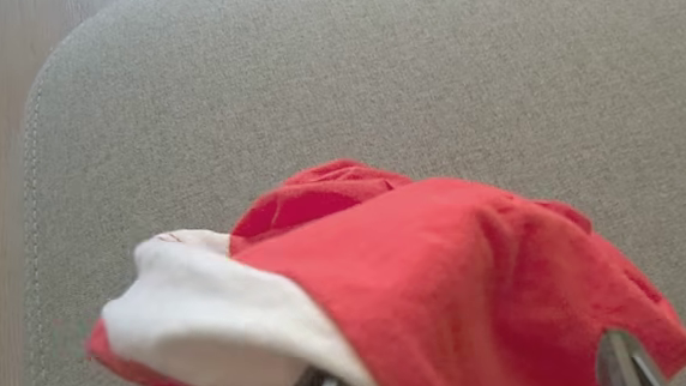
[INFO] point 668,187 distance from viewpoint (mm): 264
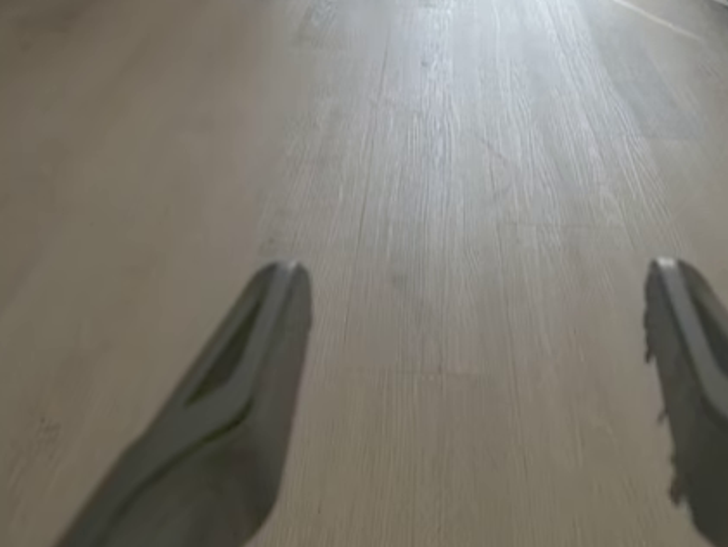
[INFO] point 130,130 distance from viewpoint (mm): 1311
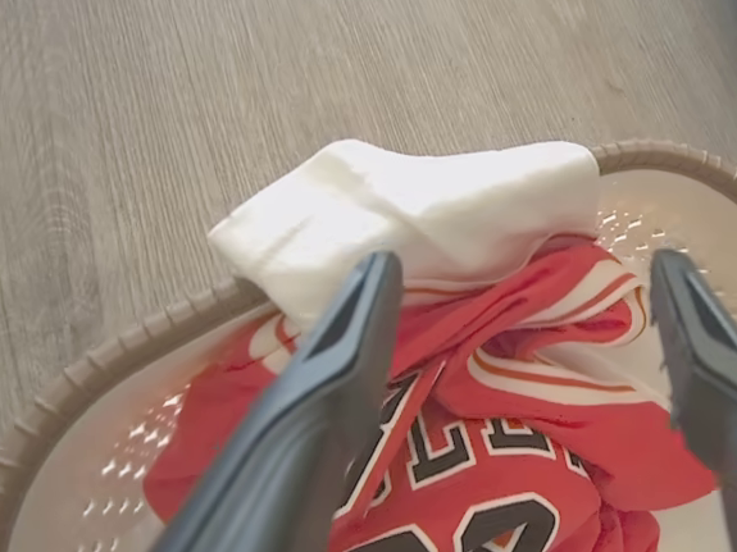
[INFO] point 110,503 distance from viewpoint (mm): 229
